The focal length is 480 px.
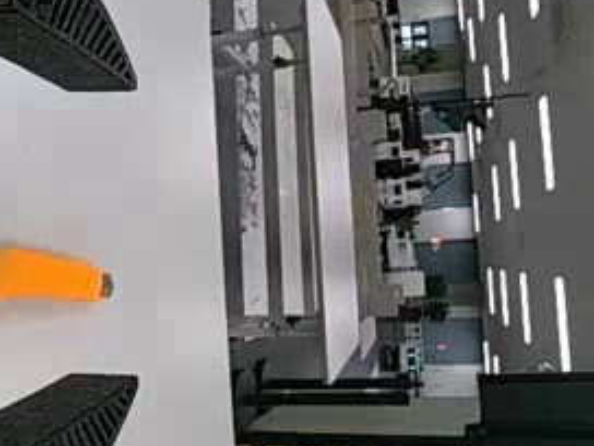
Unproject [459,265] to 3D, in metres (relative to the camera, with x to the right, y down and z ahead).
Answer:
(4.209, 1.102, 12.112)

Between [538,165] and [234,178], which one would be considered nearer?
[234,178]

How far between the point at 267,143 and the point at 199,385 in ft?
9.289

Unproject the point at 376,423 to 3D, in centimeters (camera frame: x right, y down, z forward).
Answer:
(42.3, 106.0, 247.9)

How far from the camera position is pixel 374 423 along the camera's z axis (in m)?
2.480

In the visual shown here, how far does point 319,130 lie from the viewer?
53.99 inches

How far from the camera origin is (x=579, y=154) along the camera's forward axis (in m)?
5.018

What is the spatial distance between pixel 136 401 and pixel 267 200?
9.113ft

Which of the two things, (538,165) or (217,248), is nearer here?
(217,248)

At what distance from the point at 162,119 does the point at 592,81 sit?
519.0cm

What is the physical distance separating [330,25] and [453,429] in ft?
6.546

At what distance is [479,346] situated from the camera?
11.982m

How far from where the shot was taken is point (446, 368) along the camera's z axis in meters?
12.371

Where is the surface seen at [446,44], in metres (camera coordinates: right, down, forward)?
(3.523, -4.194, 11.073)

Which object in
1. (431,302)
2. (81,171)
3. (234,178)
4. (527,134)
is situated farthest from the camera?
(431,302)

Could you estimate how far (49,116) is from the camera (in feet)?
1.227

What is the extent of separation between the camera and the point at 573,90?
201.95 inches

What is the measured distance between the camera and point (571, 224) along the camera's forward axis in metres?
5.493

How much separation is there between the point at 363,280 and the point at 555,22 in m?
4.111

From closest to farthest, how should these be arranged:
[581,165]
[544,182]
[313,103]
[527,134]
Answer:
[313,103], [581,165], [544,182], [527,134]

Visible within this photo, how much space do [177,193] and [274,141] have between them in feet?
9.539

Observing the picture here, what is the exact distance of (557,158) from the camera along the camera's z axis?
19.347 feet

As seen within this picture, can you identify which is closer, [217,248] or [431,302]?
[217,248]
